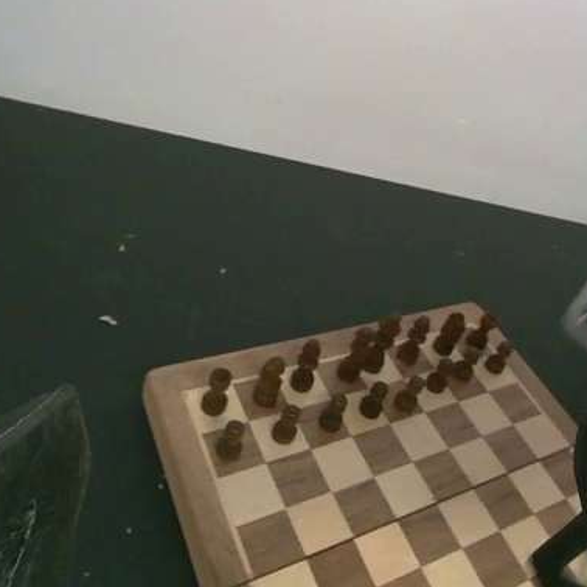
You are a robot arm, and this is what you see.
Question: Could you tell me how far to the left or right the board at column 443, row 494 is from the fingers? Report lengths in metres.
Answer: 0.068 to the right

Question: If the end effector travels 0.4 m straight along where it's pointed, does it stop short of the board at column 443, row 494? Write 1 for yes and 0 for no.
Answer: 0

